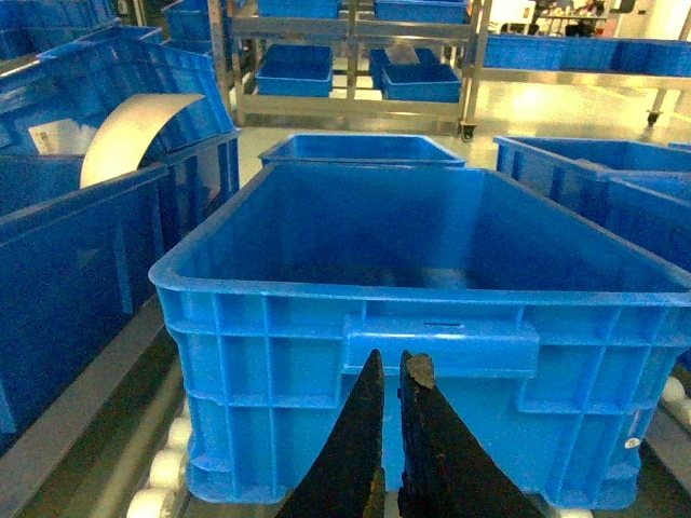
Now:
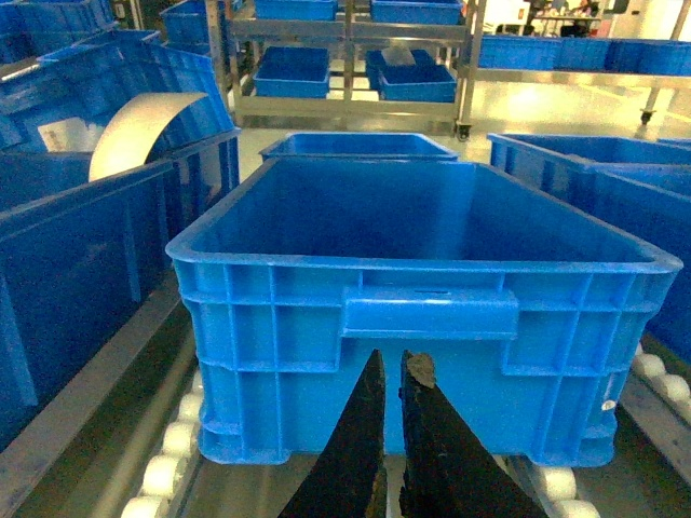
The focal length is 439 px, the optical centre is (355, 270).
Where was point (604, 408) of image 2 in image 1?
[627, 446]
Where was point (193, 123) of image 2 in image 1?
[191, 124]
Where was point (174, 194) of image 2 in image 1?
[170, 198]
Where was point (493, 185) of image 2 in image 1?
[503, 194]
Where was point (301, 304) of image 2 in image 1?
[298, 337]
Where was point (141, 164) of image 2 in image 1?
[134, 169]
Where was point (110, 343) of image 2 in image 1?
[97, 361]
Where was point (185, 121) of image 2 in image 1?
[182, 122]
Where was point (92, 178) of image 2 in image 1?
[83, 184]
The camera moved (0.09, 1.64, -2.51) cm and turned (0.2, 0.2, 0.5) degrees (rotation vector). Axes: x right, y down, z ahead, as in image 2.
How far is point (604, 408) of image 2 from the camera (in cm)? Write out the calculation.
Same point in image 1: (627, 446)
Lens distortion: small
With the camera's turn undone = (627, 446) rotated by (-0.2, -0.2, -0.5) degrees = (627, 445)
Shift in y = 445 - 408 = 37 px
Pixels from centre = 445 - 270 = 175 px
Depth = (focal length * move down - pixels from centre * move ahead) / shift = (439 * 1.64 - 175 * (-2.51)) / 37 = (719.96 - (-439.25)) / 37 = 1159.21 / 37 = 31.3 cm
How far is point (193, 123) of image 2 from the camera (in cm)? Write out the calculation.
Same point in image 1: (191, 124)
Lens distortion: small
With the camera's turn undone = (191, 124) rotated by (-0.2, -0.2, -0.5) degrees = (188, 127)
Shift in x = 188 - 193 = -5 px, too small to triangulate
Depth ≈ 75.5 cm
